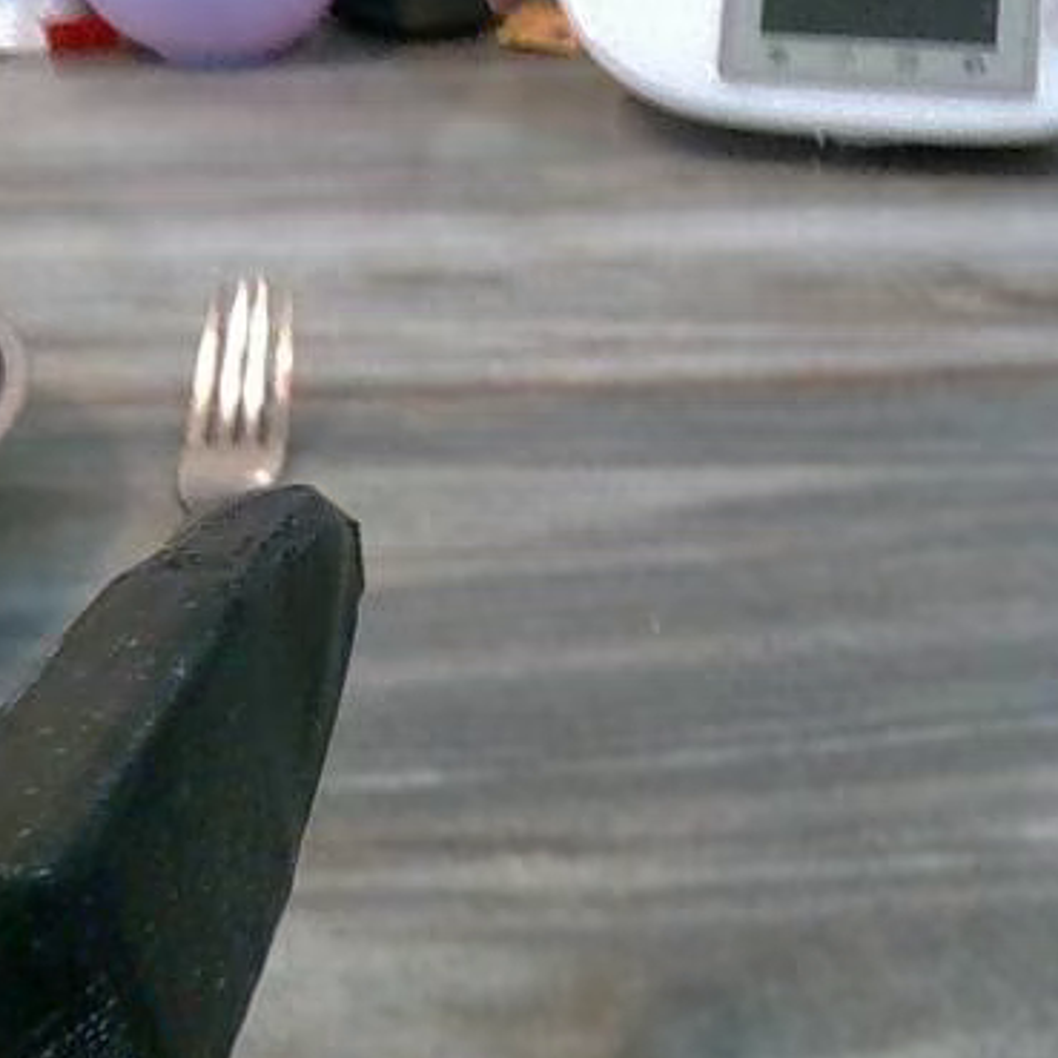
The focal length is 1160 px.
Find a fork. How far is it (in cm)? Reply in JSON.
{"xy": [239, 382], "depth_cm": 29.5}
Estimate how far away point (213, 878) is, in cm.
7.0
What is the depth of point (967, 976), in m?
0.162
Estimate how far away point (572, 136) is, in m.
0.483
